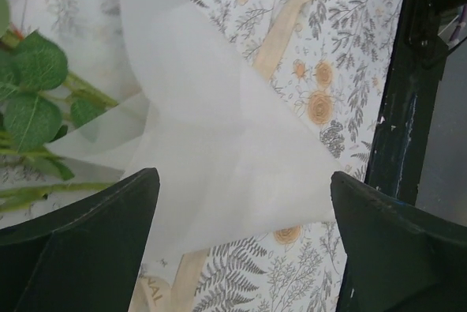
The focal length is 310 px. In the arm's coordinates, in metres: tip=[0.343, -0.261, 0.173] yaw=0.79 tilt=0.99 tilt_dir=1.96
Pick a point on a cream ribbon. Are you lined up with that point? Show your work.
Cream ribbon: at (170, 304)
Going straight down, the gripper lands at: (159, 159)
Error right in the picture ≈ 0.010 m
Error up in the picture ≈ -0.138 m
Picture right, in the arm's axes = (cos(yaw), sin(yaw)) = (cos(0.79), sin(0.79)) = (0.704, 0.710)
Picture up, in the arm's axes = (-sin(yaw), cos(yaw)) = (-0.710, 0.704)
Move = error right · picture right + error up · picture up = 0.010 · (0.704, 0.710) + (-0.138) · (-0.710, 0.704) = (0.105, -0.090) m
Target = tip + move = (0.343, -0.261) + (0.105, -0.090) = (0.448, -0.351) m
Length of the move = √(0.105² + (-0.090)²) = 0.138 m
Lined up (within 0.02 m)? 0.138 ≥ 0.02, so no
